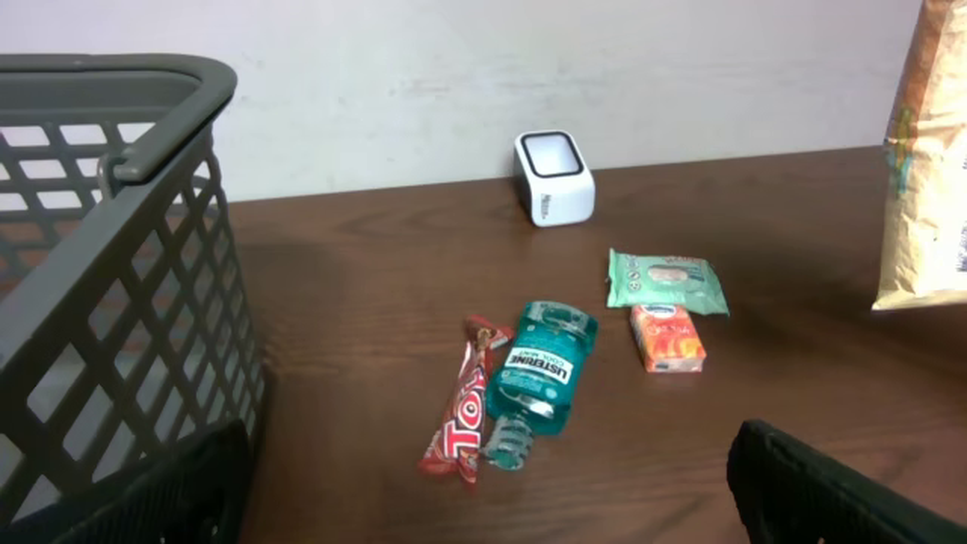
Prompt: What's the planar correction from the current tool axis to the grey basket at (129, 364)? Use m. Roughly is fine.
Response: It's 0.16 m left and 0.06 m down in the gripper's frame.

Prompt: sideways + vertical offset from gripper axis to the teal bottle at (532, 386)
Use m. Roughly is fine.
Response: To center the teal bottle at (532, 386) on the tool axis, the gripper moves 0.04 m right and 0.19 m down.

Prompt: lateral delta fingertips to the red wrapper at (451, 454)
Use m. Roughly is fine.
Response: For the red wrapper at (451, 454): 0.03 m left.

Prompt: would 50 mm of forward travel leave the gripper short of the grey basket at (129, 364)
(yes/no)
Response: yes

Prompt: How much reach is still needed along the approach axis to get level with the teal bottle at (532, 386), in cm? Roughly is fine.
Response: About 25 cm, forward only.

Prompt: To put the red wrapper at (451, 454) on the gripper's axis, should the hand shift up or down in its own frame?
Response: In the gripper frame, pointing straight at the red wrapper at (451, 454) requires the gripper to move down.

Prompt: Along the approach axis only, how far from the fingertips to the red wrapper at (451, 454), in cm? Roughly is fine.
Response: Approximately 21 cm.

